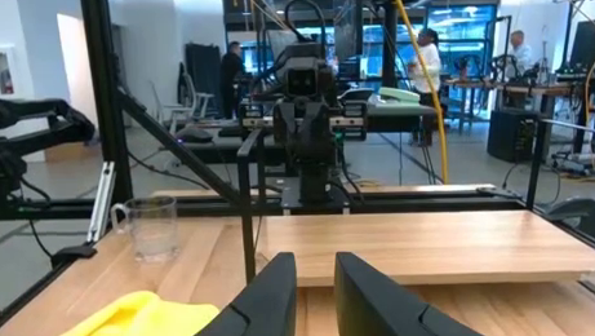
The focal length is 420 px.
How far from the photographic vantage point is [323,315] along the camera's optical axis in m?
0.43

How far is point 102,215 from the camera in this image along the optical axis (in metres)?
0.65

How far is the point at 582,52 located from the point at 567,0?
1.13 meters

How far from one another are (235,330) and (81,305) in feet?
1.53

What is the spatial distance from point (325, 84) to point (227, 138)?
1.883ft

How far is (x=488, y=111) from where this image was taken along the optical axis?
4.68 meters

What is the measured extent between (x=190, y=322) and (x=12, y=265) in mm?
396

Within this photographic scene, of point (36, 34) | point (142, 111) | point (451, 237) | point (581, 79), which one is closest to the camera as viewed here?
point (451, 237)

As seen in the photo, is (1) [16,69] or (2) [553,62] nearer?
(1) [16,69]

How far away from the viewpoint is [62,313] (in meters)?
0.43

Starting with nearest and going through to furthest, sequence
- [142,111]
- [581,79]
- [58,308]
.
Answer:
[58,308]
[142,111]
[581,79]

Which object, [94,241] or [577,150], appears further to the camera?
[577,150]

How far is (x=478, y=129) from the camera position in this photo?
4729 millimetres

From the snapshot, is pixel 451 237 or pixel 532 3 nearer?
pixel 451 237

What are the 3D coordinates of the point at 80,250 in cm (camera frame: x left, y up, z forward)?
(31.0, -11.7, 57.6)

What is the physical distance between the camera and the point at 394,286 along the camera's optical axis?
8.4 cm

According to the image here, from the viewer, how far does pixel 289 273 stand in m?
0.09

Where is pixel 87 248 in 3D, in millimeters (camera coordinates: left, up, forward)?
(303, -116, 581)

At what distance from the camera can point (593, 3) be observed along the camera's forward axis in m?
4.52

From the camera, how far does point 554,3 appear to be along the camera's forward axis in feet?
14.84

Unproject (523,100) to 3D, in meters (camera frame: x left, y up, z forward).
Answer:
(-2.265, 0.673, 4.329)

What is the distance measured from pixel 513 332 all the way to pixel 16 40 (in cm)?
480.3

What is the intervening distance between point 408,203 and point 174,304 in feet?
1.60
